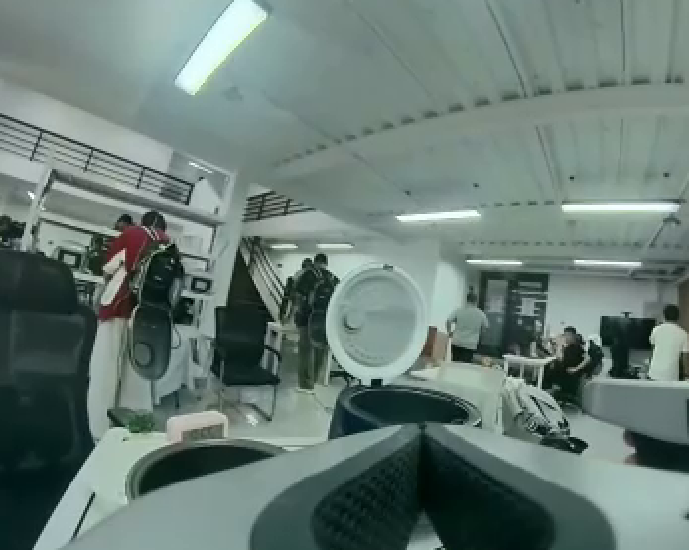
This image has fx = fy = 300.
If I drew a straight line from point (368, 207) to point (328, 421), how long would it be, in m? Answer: 3.49
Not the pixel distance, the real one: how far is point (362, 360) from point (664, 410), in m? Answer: 0.59
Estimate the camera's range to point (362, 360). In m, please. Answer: 0.65
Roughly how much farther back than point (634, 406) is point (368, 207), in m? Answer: 4.97
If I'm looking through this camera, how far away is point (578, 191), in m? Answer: 2.80
